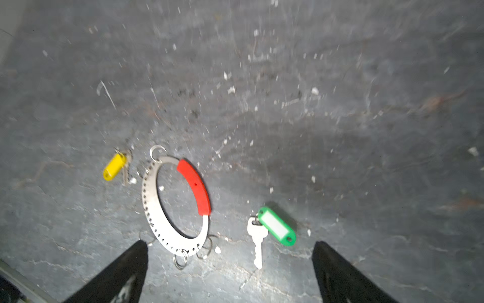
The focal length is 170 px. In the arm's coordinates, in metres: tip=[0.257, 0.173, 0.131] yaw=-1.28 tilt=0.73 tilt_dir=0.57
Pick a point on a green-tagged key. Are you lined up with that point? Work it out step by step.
Green-tagged key: pixel (275, 226)
Spot straight below the gripper: (253, 218)
Error right in the image ≈ 0.025 m
Error up in the image ≈ -0.007 m
Image right, in the arm's axes = (cos(yaw), sin(yaw)) = (cos(-1.28), sin(-1.28)) = (0.287, -0.958)
Image up, in the arm's axes = (-sin(yaw), cos(yaw)) = (0.958, 0.287)
Move = error right × image right + error up × image up = 0.025 × (0.287, -0.958) + (-0.007) × (0.958, 0.287) = (0.000, -0.026) m
New position = tip + move = (0.257, 0.173) + (0.000, -0.026) = (0.257, 0.147) m
Distance to move = √(0.000² + (-0.026)²) = 0.026 m
Lined up (within 0.02 m)? 0.026 ≥ 0.02, so no
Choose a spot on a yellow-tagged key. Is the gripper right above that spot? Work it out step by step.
Yellow-tagged key: pixel (113, 167)
Spot straight below the gripper: (253, 218)
Error right in the image ≈ -0.219 m
Error up in the image ≈ 0.068 m
Image right, in the arm's axes = (cos(yaw), sin(yaw)) = (cos(-1.28), sin(-1.28)) = (0.287, -0.958)
Image up, in the arm's axes = (-sin(yaw), cos(yaw)) = (0.958, 0.287)
Move = error right × image right + error up × image up = -0.219 × (0.287, -0.958) + 0.068 × (0.958, 0.287) = (0.002, 0.229) m
New position = tip + move = (0.257, 0.173) + (0.002, 0.229) = (0.259, 0.402) m
Distance to move = √(0.002² + 0.229²) = 0.229 m
Lined up (within 0.02 m)? 0.229 ≥ 0.02, so no
